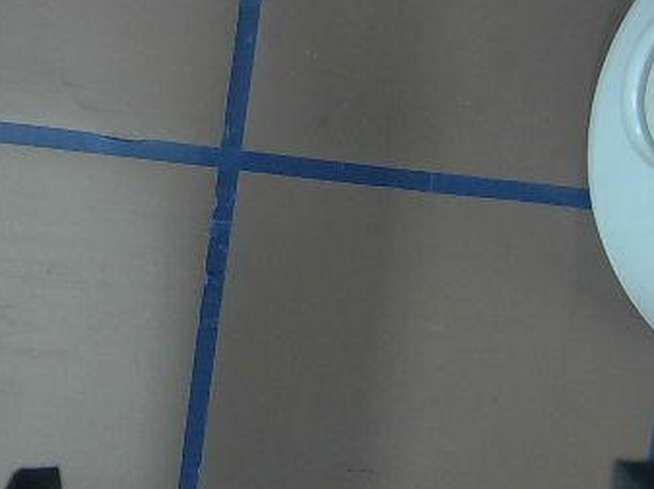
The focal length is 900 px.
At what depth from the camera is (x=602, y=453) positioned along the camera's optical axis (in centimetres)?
48.4

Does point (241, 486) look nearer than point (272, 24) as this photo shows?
No

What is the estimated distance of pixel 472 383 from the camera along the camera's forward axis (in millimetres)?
465

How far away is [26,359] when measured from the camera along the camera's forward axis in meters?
0.432

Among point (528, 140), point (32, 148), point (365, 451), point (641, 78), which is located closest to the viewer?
point (641, 78)

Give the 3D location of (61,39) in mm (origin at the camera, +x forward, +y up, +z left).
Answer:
(396, 93, 121)

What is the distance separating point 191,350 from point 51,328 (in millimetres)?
68

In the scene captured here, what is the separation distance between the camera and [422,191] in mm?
437

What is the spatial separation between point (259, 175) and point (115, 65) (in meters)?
0.085

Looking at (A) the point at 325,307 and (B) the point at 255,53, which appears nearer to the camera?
(B) the point at 255,53

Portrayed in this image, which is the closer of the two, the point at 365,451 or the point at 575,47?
the point at 575,47

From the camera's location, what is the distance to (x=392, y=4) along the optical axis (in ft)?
1.353

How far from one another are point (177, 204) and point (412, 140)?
116mm

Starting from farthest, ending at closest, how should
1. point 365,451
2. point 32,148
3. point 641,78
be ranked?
point 365,451
point 32,148
point 641,78

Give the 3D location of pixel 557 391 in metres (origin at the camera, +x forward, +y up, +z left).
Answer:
(0.472, -0.073, -0.116)

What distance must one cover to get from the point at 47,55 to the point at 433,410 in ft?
0.842

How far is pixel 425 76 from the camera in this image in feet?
1.387

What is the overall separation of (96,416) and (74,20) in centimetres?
19.2

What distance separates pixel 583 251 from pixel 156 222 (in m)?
0.210

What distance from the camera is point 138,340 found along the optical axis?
1.435ft

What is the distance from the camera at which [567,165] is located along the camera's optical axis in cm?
44.3

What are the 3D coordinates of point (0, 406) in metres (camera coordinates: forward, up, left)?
(0.437, -0.079, 0.159)

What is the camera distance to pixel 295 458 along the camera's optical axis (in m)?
0.463
